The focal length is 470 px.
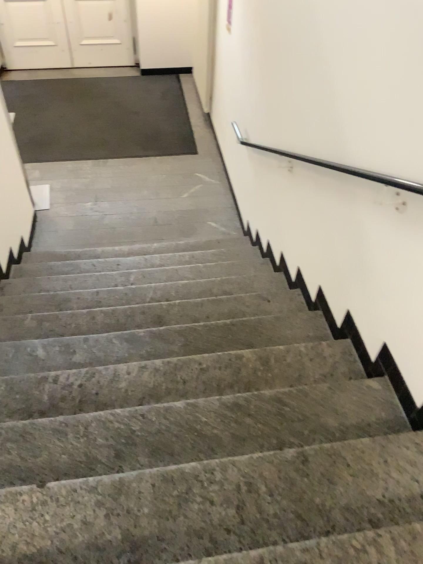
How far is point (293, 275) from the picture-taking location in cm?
286

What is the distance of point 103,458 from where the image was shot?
161 centimetres

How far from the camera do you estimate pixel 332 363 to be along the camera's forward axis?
6.77 ft

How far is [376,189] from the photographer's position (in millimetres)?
1798

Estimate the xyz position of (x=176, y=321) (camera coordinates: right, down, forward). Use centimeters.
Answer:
(-19, 25, 259)

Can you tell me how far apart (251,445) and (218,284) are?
62.0 inches

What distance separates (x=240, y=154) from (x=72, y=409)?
265 cm

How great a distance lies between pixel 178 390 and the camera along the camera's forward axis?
1983 mm

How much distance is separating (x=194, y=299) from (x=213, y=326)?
1.29ft

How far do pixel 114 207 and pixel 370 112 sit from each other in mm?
3200

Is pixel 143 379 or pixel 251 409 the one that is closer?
pixel 251 409

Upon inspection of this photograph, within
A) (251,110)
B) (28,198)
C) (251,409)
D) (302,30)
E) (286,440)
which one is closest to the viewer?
(286,440)

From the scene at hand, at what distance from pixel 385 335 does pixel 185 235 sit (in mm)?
2613

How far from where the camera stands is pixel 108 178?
487 cm

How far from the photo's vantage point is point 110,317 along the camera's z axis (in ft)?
8.69

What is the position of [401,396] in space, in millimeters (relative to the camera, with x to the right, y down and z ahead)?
(724, 458, 1777)

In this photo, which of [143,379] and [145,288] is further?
[145,288]

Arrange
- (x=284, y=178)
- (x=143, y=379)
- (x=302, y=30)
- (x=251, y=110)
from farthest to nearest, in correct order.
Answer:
(x=251, y=110) > (x=284, y=178) > (x=302, y=30) > (x=143, y=379)

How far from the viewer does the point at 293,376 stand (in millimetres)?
2020

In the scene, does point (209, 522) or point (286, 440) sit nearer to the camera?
point (209, 522)

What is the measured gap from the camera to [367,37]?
175 cm

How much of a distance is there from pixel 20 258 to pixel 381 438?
316cm

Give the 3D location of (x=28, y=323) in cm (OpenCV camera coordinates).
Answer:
(-101, 27, 259)
